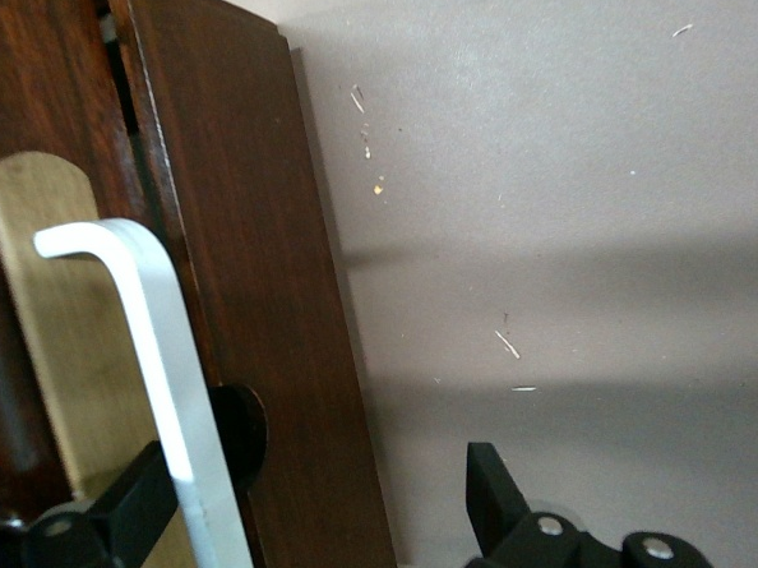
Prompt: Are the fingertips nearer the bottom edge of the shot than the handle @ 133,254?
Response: Yes.

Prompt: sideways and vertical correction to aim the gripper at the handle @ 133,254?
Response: 4.4 centimetres left and 6.9 centimetres up, roughly.

